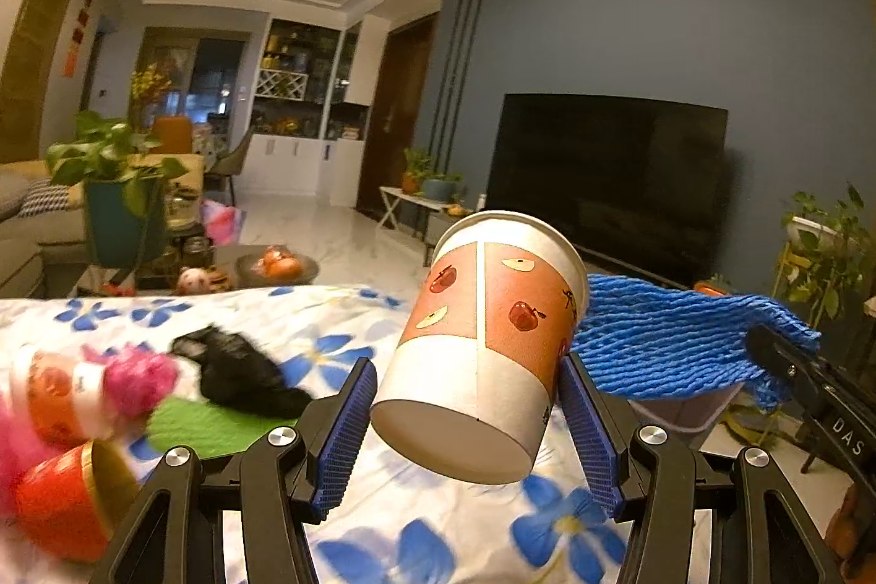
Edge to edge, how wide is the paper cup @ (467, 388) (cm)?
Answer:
Around 4.7 cm across.
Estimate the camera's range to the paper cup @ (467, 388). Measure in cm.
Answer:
The paper cup @ (467, 388) sits about 9.1 cm away.
